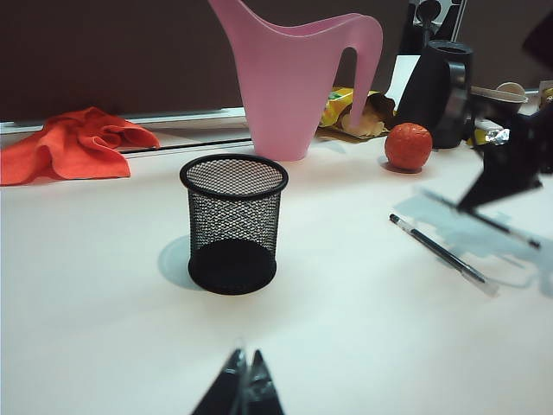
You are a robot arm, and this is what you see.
The pen near (471, 274) lies roughly 0.360 m from the fingertips.
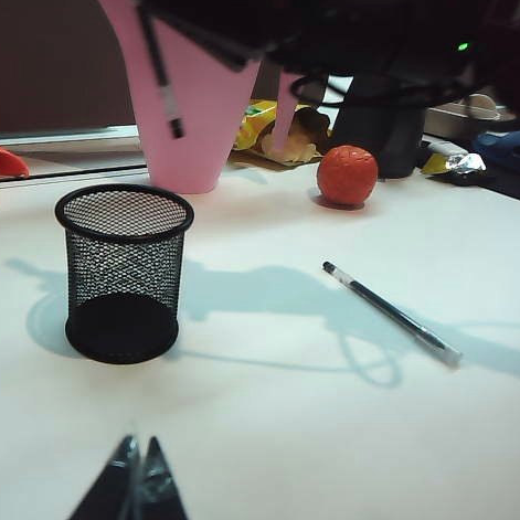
The pen near (446, 353) lies roughly 0.357 m from the fingertips.
